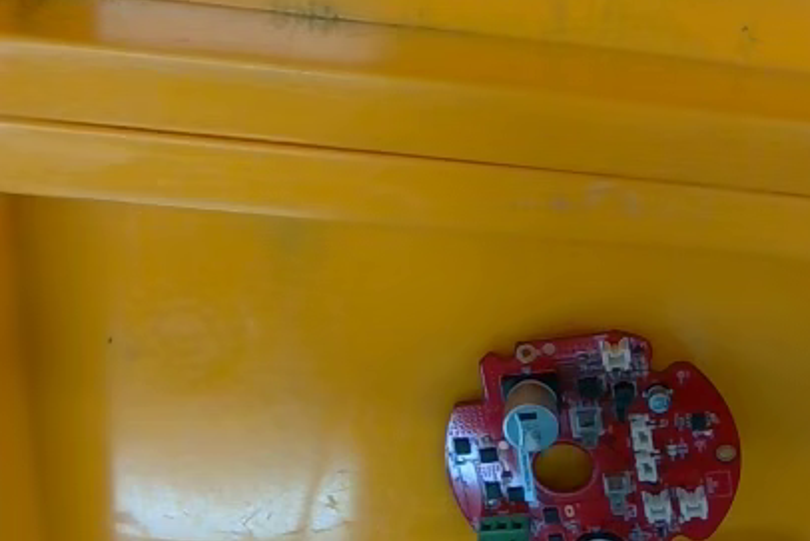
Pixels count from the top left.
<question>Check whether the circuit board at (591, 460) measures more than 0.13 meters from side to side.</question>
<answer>No</answer>
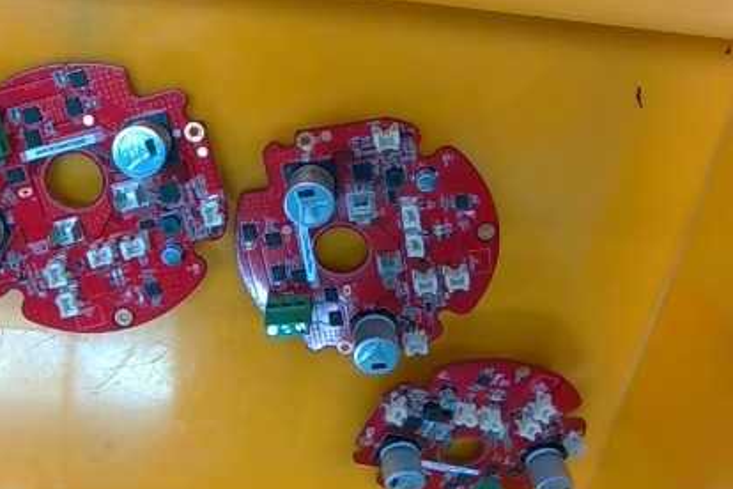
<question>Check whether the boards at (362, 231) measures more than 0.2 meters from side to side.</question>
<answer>No</answer>
